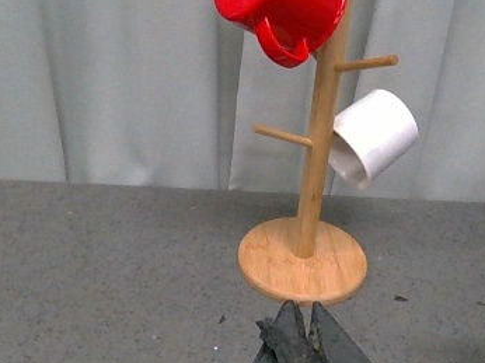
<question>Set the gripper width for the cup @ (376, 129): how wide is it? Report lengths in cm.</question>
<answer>about 6.5 centimetres</answer>
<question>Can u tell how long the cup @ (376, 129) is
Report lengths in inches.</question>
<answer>about 3.7 inches</answer>
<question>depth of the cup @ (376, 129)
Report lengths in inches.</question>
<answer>about 19.4 inches</answer>
